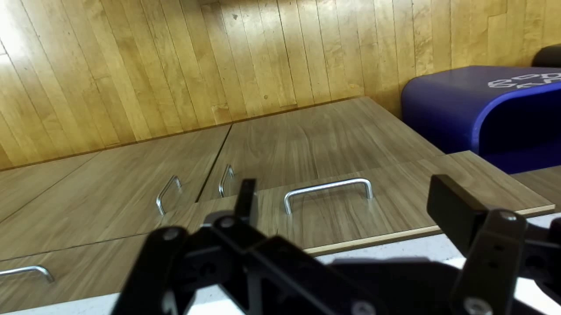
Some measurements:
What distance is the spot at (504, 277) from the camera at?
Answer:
8.1 centimeters
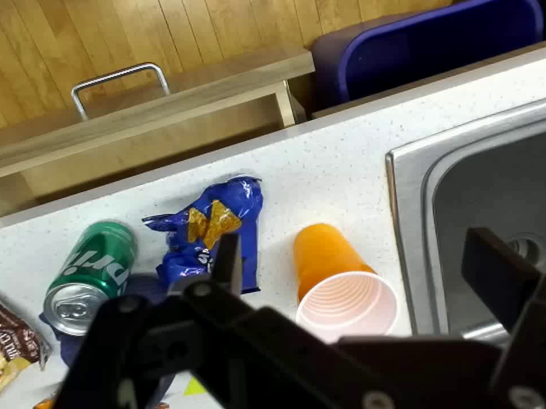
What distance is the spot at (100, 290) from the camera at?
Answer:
33.7 centimeters
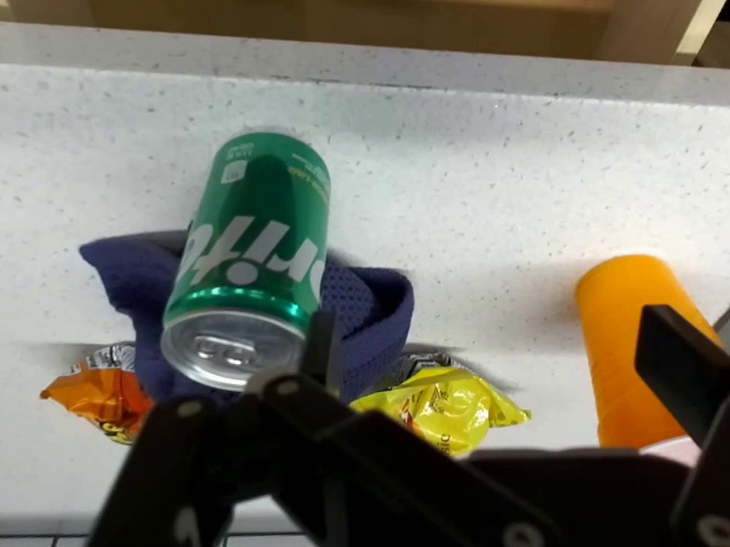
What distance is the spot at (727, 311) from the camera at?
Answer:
37.7 centimeters
